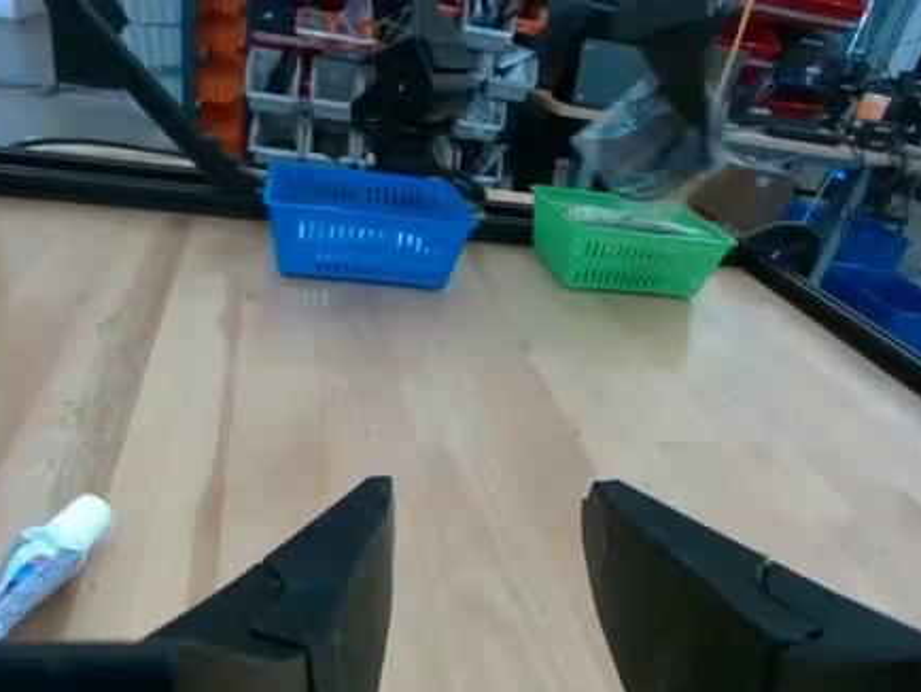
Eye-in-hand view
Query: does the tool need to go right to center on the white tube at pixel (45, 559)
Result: No.
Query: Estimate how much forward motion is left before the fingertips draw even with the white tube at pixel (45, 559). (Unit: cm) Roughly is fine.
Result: ~10cm.
